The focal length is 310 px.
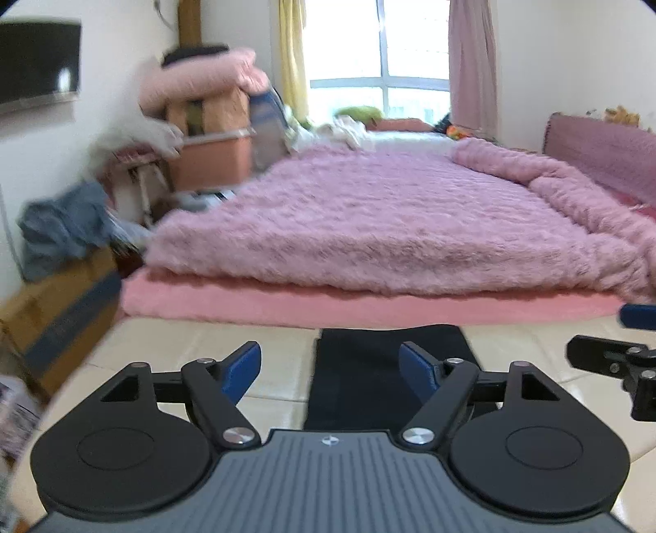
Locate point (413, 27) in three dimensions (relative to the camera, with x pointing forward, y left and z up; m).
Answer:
(2.145, -0.816, 2.375)

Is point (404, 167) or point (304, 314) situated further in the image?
point (404, 167)

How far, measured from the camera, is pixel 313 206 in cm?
86.9

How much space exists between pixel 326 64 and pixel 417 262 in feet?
8.800

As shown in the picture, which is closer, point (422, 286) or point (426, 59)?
point (422, 286)

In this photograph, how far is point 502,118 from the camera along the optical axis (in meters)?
1.894

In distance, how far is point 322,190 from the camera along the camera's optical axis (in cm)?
109.9

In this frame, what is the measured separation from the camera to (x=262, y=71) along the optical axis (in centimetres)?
177.6

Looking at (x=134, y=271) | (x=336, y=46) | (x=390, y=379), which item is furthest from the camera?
(x=336, y=46)

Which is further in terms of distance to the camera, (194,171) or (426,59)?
(426,59)

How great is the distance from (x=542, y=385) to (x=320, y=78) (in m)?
3.046

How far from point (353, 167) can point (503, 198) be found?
80.1 centimetres

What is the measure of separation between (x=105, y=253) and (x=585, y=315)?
1696 mm

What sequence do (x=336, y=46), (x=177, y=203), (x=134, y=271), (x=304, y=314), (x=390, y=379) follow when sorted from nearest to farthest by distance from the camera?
(x=390, y=379) < (x=304, y=314) < (x=134, y=271) < (x=177, y=203) < (x=336, y=46)

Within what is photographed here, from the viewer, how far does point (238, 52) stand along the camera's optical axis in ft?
4.854

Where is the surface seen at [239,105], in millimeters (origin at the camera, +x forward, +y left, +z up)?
(1666, 559, 1064)

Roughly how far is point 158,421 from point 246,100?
6.857 feet

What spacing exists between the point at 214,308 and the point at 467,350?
45.3 cm

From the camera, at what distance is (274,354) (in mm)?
469

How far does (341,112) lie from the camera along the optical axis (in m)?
2.255

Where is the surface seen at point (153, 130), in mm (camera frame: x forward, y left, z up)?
(1206, 860, 711)

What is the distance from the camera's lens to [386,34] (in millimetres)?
2209

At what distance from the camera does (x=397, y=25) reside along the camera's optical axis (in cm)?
214.7
